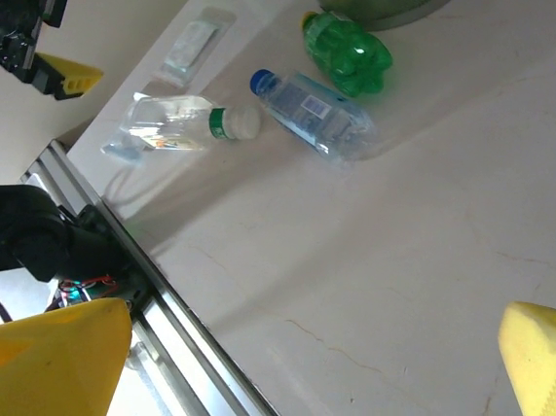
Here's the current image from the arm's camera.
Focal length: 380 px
From the fingertips, how far forward (along the gripper axis) is the bottle at 347,53?
(1) 312 millimetres (2) 156 millimetres (3) 220 millimetres (4) 442 millimetres
Answer:
(1) 312 millimetres
State the lateral offset of the bottle at 347,53 with respect to the gripper tips.
(1) 31 millimetres right (2) 31 millimetres left
Answer:
(1) 31 millimetres right
Measure how far the bottle at 347,53 sits above or below the gripper's centerline in the wrist view.
Answer:
18 millimetres up
